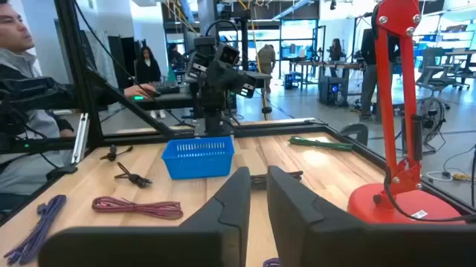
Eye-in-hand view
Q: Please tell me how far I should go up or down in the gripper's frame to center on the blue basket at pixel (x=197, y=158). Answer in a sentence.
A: You'd move 16.5 centimeters down.
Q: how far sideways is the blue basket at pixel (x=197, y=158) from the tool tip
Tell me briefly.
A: Approximately 9.2 centimeters to the left.
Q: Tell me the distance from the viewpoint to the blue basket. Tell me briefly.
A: Approximately 49.8 centimeters.
